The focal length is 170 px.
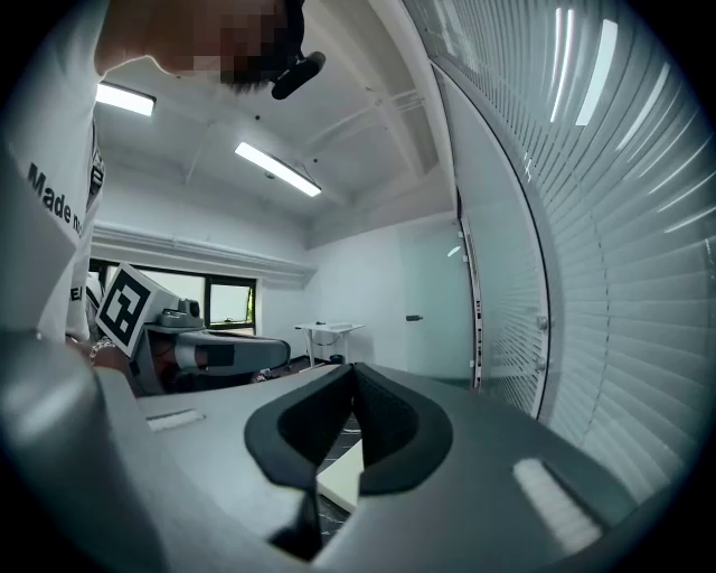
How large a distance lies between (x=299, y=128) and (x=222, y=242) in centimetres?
208.8

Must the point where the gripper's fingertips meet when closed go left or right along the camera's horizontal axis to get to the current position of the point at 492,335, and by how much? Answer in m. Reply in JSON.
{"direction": "right", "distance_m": 0.846}

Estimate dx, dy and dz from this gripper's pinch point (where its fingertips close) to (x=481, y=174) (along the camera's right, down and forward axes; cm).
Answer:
(58.7, -54.2, 48.3)

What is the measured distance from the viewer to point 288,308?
11.200 feet

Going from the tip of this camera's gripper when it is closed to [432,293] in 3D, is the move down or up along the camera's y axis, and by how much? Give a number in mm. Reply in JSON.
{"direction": "down", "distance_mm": 121}

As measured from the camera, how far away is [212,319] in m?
2.422

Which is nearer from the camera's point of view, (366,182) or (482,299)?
(482,299)

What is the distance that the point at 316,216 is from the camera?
150.21 inches

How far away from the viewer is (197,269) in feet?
7.022

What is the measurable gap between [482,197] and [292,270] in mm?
3495

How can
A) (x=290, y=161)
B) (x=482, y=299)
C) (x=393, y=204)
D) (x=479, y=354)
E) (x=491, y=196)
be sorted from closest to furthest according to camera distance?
(x=491, y=196), (x=482, y=299), (x=479, y=354), (x=290, y=161), (x=393, y=204)

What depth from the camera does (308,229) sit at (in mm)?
3902

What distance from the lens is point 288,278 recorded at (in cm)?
350.6

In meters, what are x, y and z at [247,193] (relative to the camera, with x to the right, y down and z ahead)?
(-2.009, -1.658, 2.674)

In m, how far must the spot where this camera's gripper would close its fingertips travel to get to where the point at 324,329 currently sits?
2.400

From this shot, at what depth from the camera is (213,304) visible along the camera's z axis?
2458mm

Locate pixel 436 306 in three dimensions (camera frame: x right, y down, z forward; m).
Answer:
(1.109, 0.338, 2.137)

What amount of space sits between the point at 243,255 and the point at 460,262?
3.159 meters

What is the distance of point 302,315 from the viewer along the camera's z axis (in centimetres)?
367.9

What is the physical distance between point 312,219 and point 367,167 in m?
1.858

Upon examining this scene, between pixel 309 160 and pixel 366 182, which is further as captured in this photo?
pixel 366 182

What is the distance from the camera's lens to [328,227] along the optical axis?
355.0 centimetres

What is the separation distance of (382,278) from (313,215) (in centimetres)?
233.4

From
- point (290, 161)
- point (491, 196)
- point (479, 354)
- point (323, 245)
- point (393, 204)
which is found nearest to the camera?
point (491, 196)

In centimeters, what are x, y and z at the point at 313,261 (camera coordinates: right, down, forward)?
(-89.3, -43.3, 363.8)

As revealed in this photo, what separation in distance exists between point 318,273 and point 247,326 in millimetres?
1778
